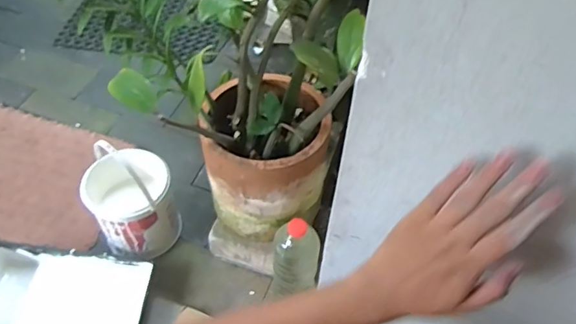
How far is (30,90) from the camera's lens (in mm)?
1574

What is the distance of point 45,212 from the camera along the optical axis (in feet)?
3.761

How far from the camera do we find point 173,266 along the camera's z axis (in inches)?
43.85

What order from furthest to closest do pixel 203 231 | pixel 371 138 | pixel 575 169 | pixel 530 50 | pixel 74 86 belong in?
pixel 74 86 → pixel 203 231 → pixel 371 138 → pixel 575 169 → pixel 530 50

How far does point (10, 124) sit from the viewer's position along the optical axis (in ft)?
4.432

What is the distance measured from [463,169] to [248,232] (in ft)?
2.188

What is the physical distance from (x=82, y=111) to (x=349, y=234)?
1.182m

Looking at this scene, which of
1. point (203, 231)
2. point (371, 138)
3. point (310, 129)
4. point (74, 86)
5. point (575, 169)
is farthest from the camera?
point (74, 86)

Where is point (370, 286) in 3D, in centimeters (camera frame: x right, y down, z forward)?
(7.1, 10.7, 40.0)

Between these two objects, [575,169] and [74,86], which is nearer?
[575,169]

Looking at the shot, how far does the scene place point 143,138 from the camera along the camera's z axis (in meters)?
1.370

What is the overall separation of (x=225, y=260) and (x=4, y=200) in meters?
0.637

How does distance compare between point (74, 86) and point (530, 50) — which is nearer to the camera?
point (530, 50)

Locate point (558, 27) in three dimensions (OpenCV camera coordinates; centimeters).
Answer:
(16.7, -8.2, 30.3)

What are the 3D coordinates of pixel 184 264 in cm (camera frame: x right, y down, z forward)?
(-24.9, 24.8, 111.6)

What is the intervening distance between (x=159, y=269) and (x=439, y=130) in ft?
2.886

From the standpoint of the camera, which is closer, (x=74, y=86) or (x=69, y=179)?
(x=69, y=179)

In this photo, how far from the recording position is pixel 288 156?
0.857m

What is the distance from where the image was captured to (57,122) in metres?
1.407

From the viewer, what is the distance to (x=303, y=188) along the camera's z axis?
35.90 inches

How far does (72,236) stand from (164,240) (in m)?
0.265

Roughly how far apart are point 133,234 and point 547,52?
2.971 feet

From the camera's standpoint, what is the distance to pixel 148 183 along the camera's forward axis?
43.66 inches
